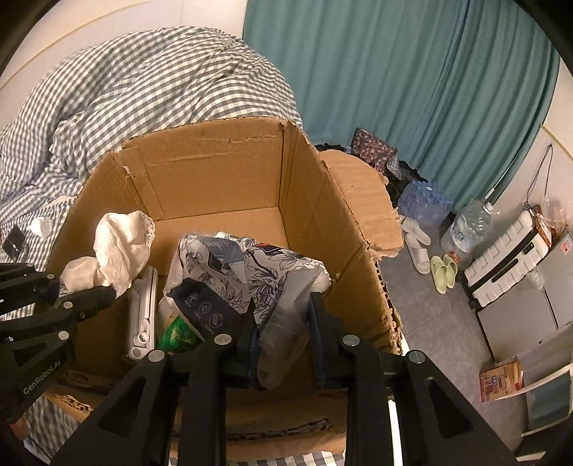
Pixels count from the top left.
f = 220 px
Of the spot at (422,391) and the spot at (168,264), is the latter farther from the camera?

Yes.

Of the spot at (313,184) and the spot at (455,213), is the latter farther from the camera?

Yes.

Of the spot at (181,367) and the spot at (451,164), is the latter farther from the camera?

Yes.

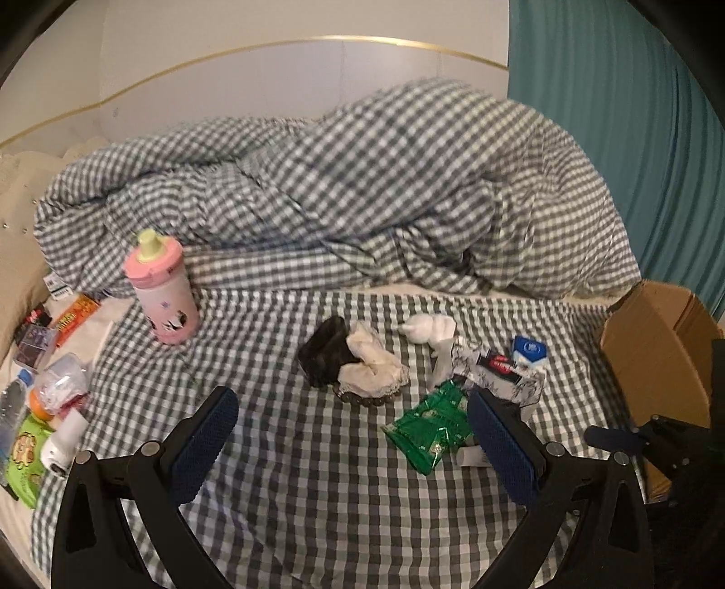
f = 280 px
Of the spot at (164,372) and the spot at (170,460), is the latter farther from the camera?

No.

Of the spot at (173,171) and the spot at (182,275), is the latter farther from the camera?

No.

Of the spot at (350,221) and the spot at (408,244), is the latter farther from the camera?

Yes.

